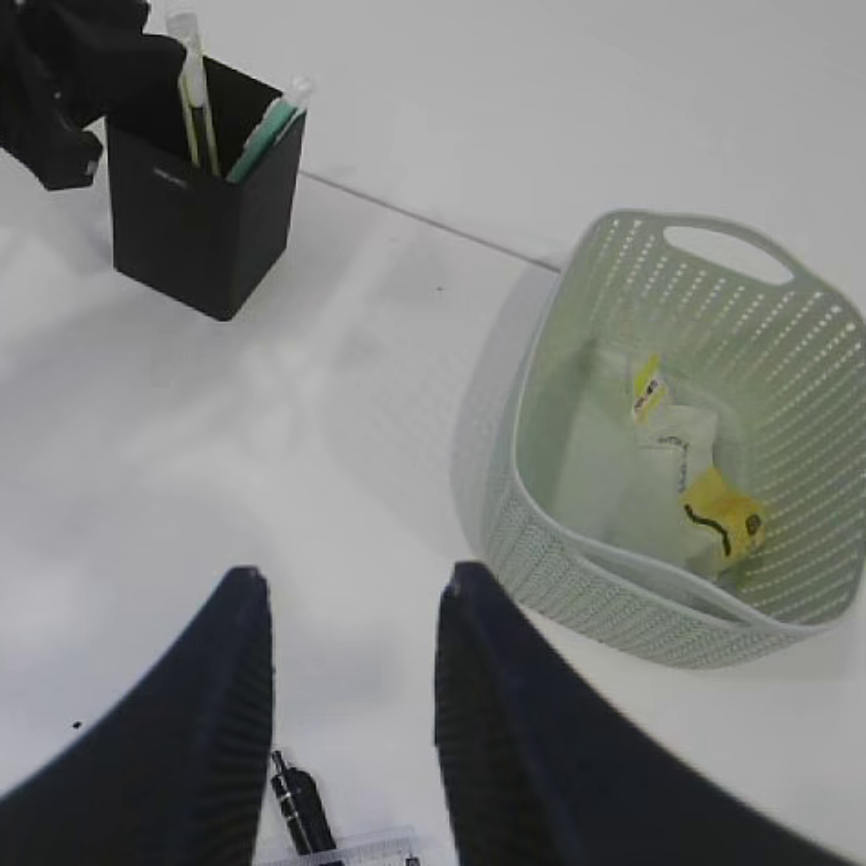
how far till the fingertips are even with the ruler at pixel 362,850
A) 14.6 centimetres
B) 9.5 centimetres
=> A) 14.6 centimetres
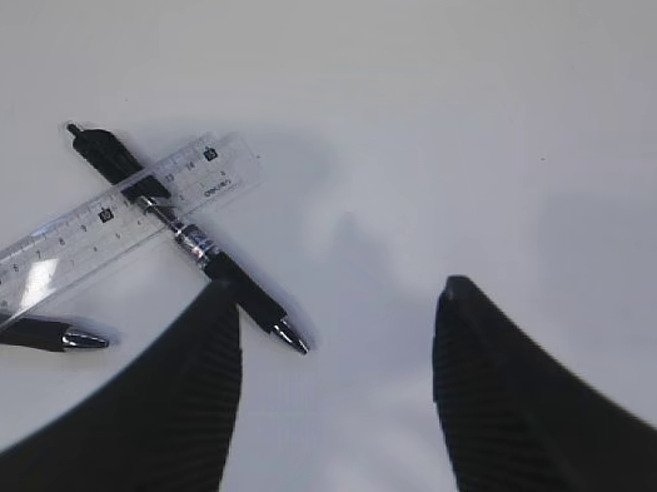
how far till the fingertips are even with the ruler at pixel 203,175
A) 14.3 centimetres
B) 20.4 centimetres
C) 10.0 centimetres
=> A) 14.3 centimetres
